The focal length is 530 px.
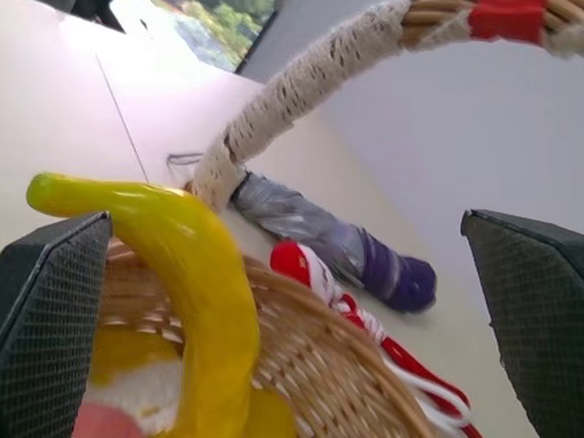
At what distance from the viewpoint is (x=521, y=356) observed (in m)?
0.088

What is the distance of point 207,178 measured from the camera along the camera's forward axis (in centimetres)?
20.1

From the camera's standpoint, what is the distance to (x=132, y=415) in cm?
20.1

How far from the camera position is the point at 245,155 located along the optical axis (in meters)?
0.196

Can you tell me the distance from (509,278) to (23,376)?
7.4 centimetres

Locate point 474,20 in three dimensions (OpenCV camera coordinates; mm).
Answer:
(47, -52, 141)

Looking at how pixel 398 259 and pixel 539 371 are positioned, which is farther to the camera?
pixel 398 259

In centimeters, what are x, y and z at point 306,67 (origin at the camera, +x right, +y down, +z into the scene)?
(0.4, -4.8, 16.9)

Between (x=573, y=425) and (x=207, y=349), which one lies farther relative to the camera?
(x=207, y=349)

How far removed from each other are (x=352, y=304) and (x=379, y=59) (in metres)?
0.330

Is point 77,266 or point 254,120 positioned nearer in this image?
point 77,266

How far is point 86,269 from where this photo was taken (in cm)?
8.5

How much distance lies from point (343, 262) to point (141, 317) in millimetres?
278

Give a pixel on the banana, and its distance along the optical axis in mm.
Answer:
(204, 309), 177 mm

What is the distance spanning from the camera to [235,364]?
0.183m

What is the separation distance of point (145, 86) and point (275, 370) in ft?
1.217

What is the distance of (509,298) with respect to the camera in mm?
91

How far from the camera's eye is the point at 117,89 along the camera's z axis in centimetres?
49.8
